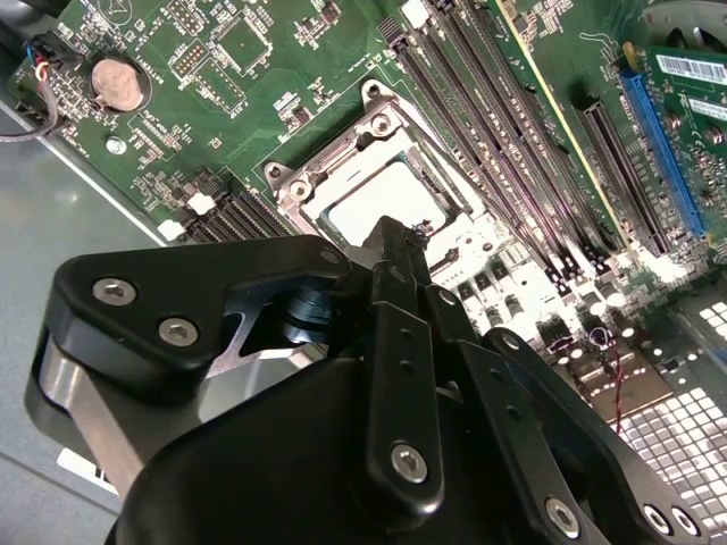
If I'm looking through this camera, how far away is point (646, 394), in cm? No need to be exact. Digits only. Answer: 24
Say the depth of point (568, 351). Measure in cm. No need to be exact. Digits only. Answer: 25
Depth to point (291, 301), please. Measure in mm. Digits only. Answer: 110
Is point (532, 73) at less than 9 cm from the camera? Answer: No
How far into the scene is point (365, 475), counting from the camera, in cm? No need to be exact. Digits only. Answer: 6
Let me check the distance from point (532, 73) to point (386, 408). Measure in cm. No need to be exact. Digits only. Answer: 13
